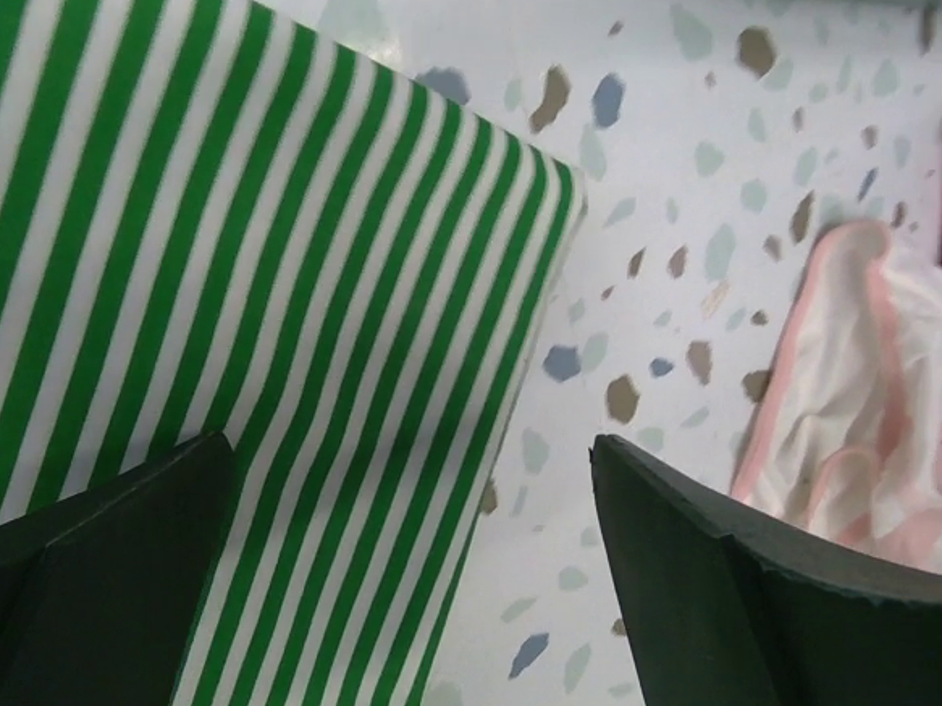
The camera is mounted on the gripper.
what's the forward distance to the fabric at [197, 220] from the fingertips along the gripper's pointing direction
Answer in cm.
approximately 3.0 centimetres
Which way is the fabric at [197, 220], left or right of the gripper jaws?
left
